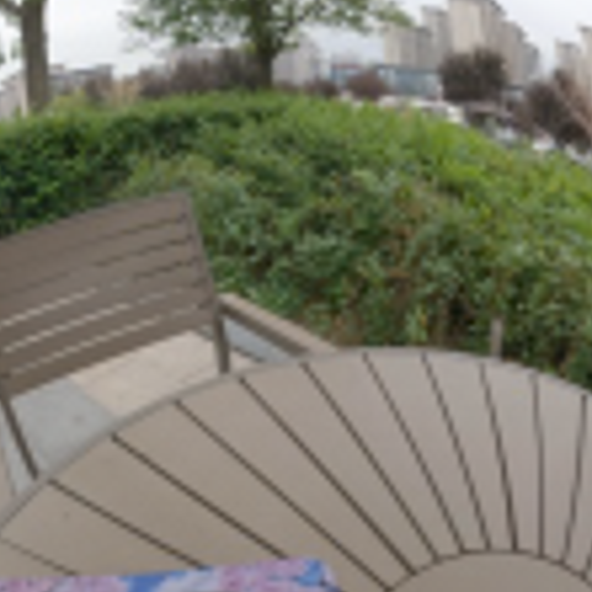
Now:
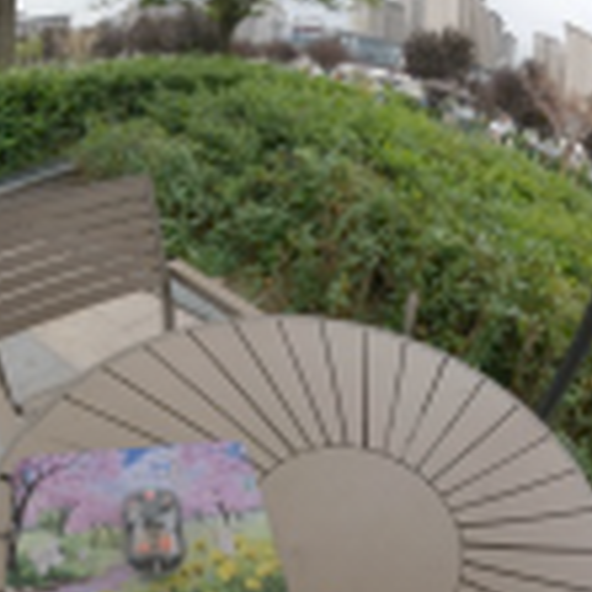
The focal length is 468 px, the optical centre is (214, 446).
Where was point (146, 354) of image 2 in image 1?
[177, 413]
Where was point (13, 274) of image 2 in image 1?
[28, 317]
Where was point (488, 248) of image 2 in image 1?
[572, 260]
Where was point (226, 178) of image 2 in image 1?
[282, 210]
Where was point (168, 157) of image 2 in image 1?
[217, 190]
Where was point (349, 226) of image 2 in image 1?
[420, 251]
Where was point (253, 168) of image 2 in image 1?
[310, 198]
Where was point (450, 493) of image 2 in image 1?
out of view
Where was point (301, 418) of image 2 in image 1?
[417, 510]
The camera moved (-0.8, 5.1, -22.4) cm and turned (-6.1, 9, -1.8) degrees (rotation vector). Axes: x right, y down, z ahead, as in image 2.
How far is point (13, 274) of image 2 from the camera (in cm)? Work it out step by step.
Match in image 1: (28, 317)
Lens distortion: too large to triangulate
Depth by eye ≈ 93.7 cm
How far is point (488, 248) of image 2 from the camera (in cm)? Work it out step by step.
Match in image 1: (572, 260)
Lens distortion: too large to triangulate
Depth by eye ≈ 147.5 cm
